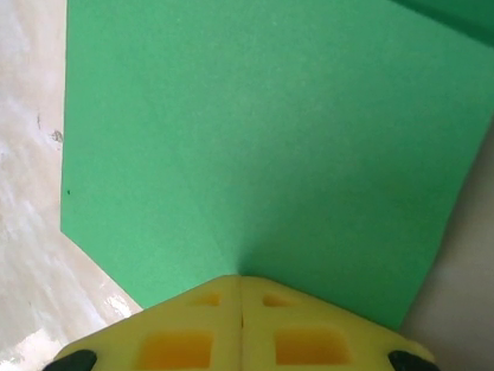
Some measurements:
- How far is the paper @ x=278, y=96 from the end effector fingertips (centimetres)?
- 4.4 cm
